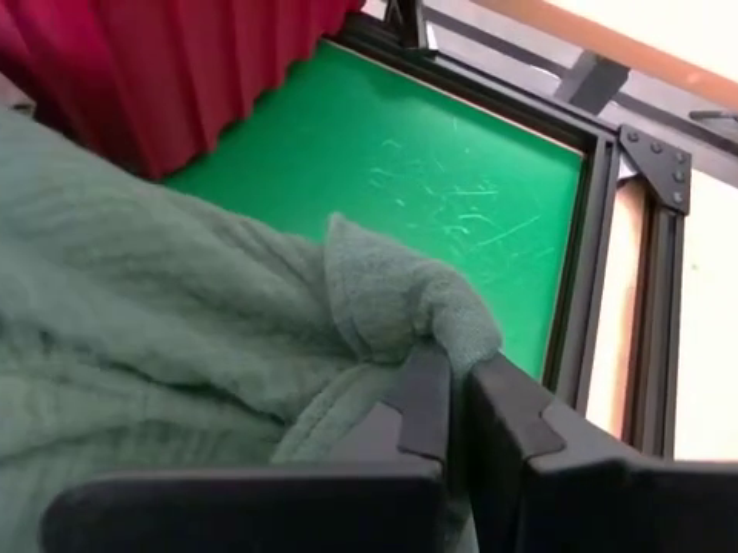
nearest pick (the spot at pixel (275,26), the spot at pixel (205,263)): spot at pixel (205,263)
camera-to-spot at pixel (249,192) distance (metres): 0.30
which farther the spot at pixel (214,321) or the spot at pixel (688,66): spot at pixel (688,66)
